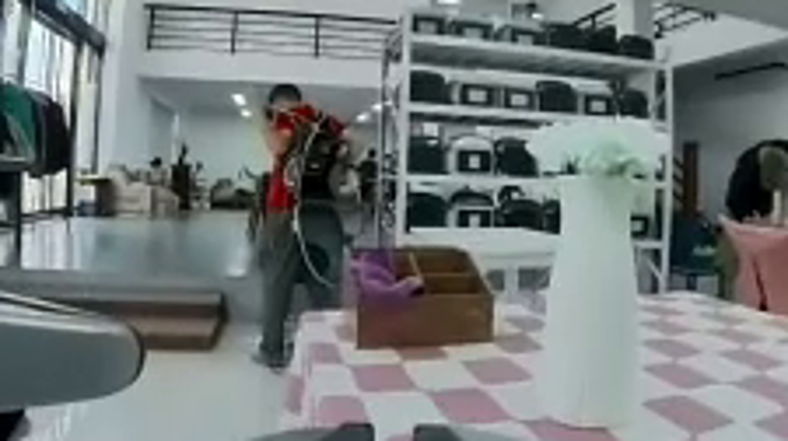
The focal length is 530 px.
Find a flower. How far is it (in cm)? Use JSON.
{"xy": [597, 145], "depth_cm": 43.7}
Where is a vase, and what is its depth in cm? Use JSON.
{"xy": [590, 362], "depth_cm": 44.8}
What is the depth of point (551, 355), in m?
0.478
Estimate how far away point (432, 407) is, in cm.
49.5
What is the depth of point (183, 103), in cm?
480.2
